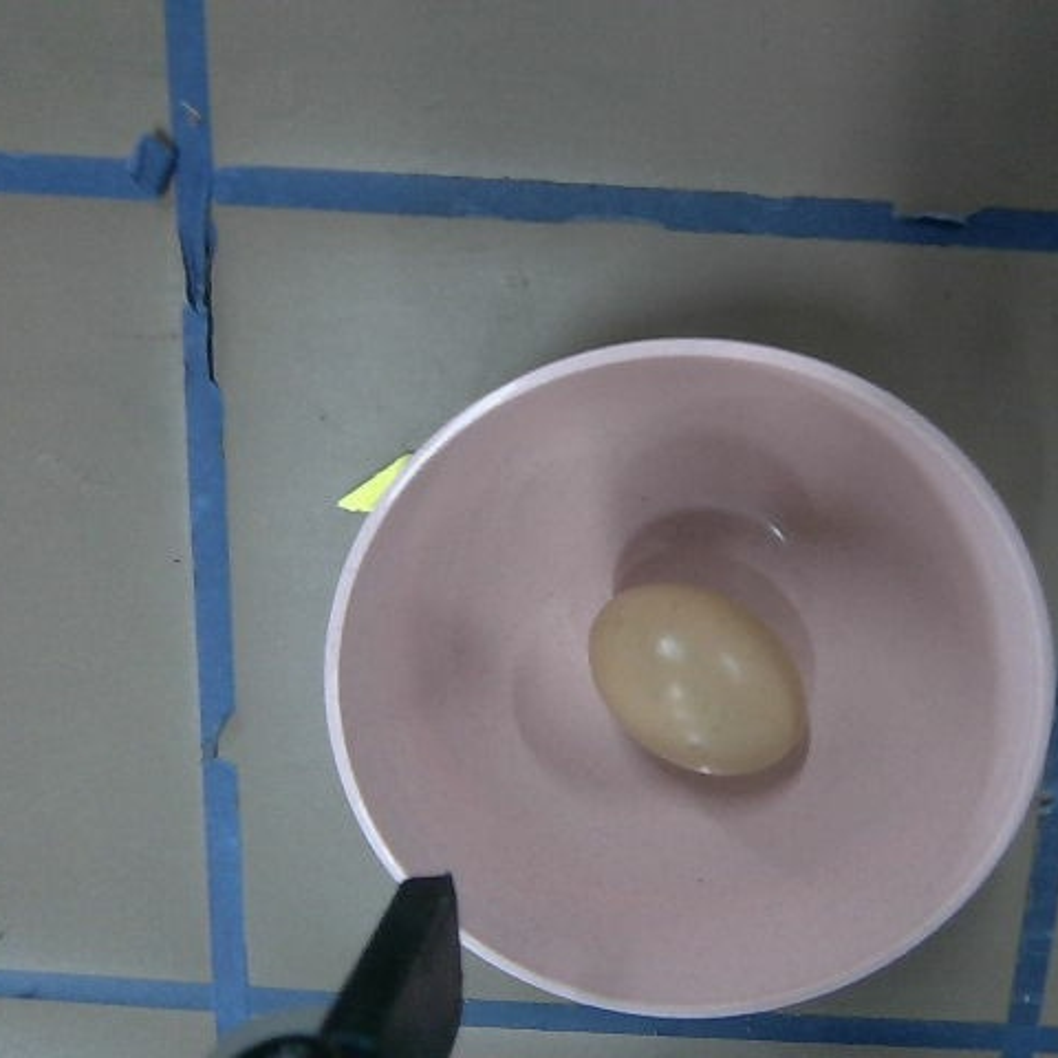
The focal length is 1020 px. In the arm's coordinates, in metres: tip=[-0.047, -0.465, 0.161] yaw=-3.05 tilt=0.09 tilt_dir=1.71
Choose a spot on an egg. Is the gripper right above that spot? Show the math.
Egg: at (693, 673)
Spot straight below the gripper: (735, 703)
Offset right in the picture ≈ -0.009 m
Offset up in the picture ≈ 0.007 m
Picture right, in the arm's axes = (cos(yaw), sin(yaw)) = (cos(-3.05), sin(-3.05)) = (-0.996, -0.091)
Picture up, in the arm's axes = (-sin(yaw), cos(yaw)) = (0.091, -0.996)
Move = offset right * picture right + offset up * picture up = -0.009 * (-0.996, -0.091) + 0.007 * (0.091, -0.996) = (0.010, -0.006) m
Target = tip + move = (-0.047, -0.465) + (0.010, -0.006) = (-0.037, -0.471) m
Length of the move = sqrt(0.010^2 + (-0.006)^2) = 0.012 m
Lined up (within 0.02 m)? 0.012 < 0.02, so yes
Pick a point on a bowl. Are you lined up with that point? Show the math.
Bowl: at (629, 882)
Spot straight below the gripper: (735, 703)
Offset right in the picture ≈ -0.026 m
Offset up in the picture ≈ -0.047 m
Picture right, in the arm's axes = (cos(yaw), sin(yaw)) = (cos(-3.05), sin(-3.05)) = (-0.996, -0.091)
Picture up, in the arm's axes = (-sin(yaw), cos(yaw)) = (0.091, -0.996)
Move = offset right * picture right + offset up * picture up = -0.026 * (-0.996, -0.091) + (-0.047) * (0.091, -0.996) = (0.022, 0.049) m
Target = tip + move = (-0.047, -0.465) + (0.022, 0.049) = (-0.025, -0.416) m
Length of the move = sqrt(0.022^2 + 0.049^2) = 0.054 m
Lined up (within 0.02 m)? 0.054 >= 0.02, so no
